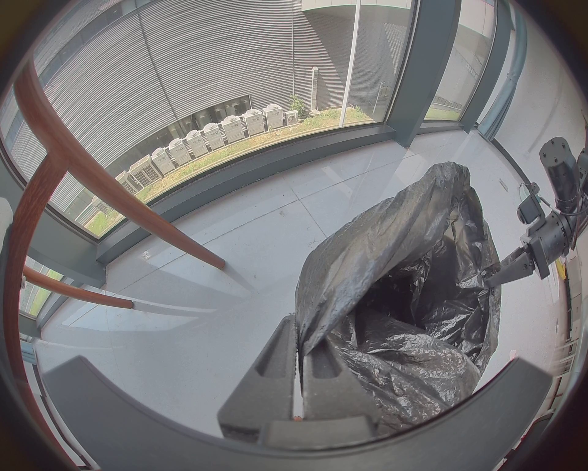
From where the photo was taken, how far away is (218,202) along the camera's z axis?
486 mm

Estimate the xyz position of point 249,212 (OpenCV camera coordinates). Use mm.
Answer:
(-133, -70, 466)

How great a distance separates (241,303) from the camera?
0.351 metres

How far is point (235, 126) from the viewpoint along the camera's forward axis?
416 millimetres

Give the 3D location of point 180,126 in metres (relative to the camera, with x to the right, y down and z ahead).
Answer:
(-0.315, -0.305, 0.331)

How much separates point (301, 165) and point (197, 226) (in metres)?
0.414

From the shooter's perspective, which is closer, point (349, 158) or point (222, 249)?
point (222, 249)

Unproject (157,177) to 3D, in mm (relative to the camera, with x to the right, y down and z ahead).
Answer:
(-434, -187, 392)

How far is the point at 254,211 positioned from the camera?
46.7 centimetres

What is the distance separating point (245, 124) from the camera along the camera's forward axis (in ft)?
1.393

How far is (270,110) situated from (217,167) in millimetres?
255

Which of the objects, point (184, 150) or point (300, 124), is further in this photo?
point (300, 124)

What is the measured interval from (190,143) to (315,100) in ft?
1.439

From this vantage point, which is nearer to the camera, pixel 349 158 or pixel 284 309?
pixel 284 309

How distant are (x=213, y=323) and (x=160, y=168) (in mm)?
477

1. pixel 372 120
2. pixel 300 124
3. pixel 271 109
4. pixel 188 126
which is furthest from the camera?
pixel 372 120

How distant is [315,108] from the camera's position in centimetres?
47.8

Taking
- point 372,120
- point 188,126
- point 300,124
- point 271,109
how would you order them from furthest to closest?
1. point 372,120
2. point 300,124
3. point 271,109
4. point 188,126

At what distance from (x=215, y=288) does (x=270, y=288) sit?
0.470ft

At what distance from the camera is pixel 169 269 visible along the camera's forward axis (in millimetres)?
385

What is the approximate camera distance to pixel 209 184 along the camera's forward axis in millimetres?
455

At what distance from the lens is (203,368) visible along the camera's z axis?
276 mm

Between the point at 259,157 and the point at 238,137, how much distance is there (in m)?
0.096
